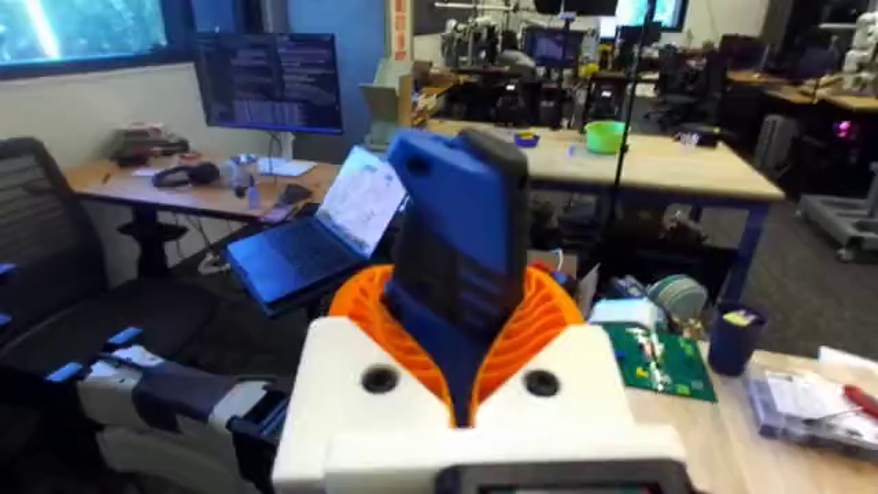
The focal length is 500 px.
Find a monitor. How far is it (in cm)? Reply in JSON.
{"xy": [270, 80], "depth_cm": 196.2}
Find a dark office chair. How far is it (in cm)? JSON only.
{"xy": [34, 247], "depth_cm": 161.1}
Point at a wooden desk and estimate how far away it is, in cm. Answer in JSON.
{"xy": [194, 185], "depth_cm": 189.9}
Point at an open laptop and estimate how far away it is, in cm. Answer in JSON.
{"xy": [331, 227], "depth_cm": 126.3}
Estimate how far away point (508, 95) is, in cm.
306.0
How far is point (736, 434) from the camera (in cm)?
70.0
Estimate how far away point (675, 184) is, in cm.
231.9
